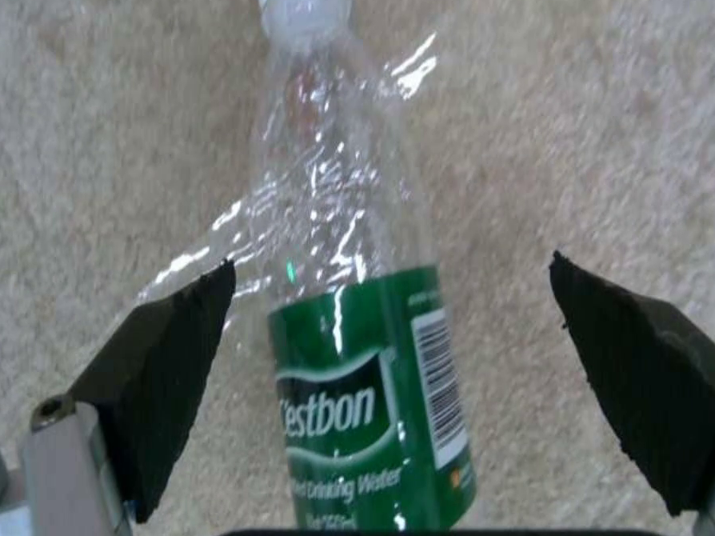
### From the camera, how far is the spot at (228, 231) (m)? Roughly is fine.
Roughly 0.16 m.

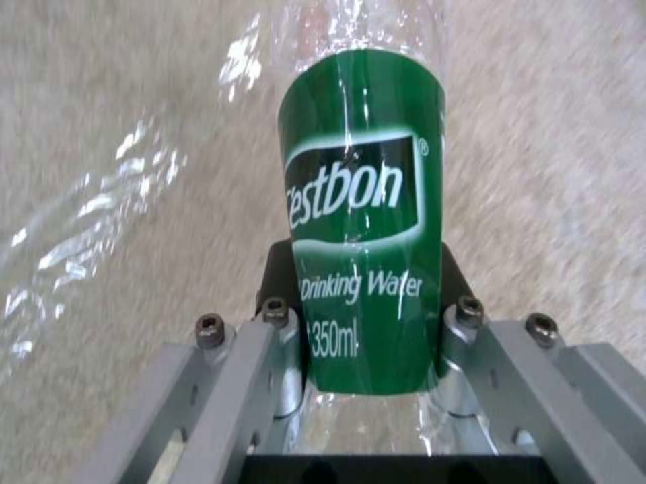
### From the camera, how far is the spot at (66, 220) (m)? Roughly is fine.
Roughly 0.19 m.

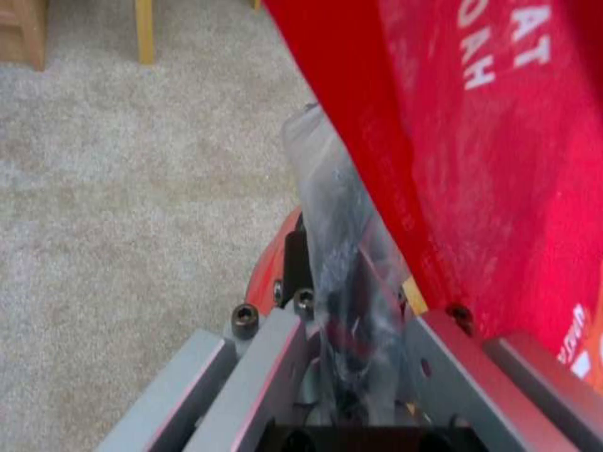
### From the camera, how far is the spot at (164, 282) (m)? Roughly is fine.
Roughly 0.42 m.

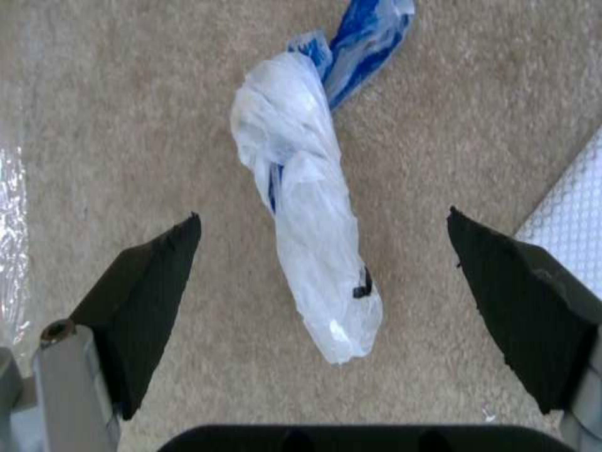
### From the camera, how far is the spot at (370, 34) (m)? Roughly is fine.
Roughly 0.18 m.

